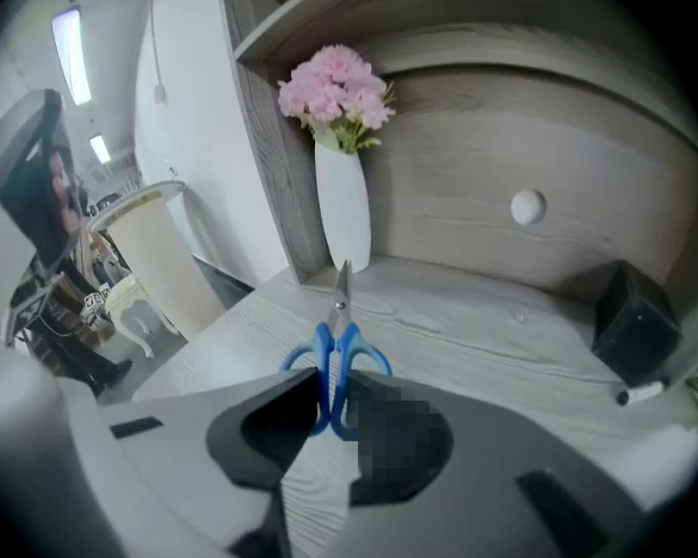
Query: Find a vase and give the pixel.
Result: 341,205
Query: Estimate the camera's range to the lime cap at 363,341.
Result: Not in this picture.
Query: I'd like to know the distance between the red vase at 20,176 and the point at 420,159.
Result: Not in the image.
